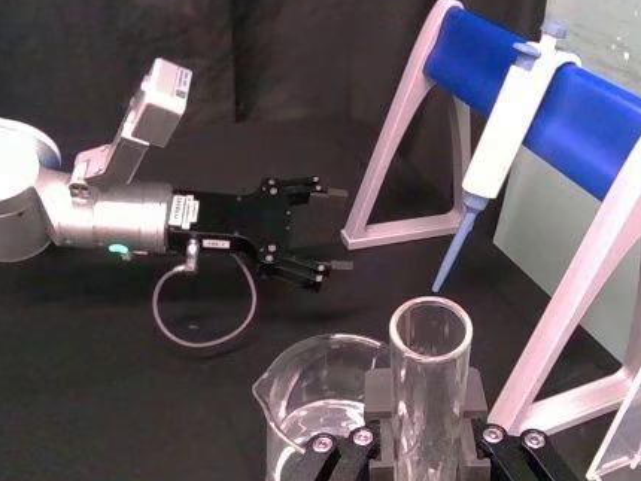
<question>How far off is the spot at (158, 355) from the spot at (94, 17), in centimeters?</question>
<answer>47.6 centimetres</answer>
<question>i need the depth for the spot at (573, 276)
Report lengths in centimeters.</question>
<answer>38.1 centimetres</answer>
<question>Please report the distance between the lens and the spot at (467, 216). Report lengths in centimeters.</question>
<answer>46.8 centimetres</answer>
